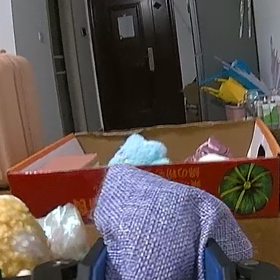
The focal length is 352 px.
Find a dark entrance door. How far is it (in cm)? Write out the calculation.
Location: (135, 50)
Endpoints: (94, 60), (178, 49)
Apparent size = √((178 − 94)² + (60 − 49)²) = 85 px
Actual size ≈ 117.9 cm
Depth = focal length × actual size / apparent size = 352 × 117.9 / 85 = 488.2 cm
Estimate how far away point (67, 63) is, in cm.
400.5
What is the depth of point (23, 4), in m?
2.720
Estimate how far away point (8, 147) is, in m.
0.552
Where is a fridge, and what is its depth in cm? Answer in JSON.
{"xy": [219, 35], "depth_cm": 287.6}
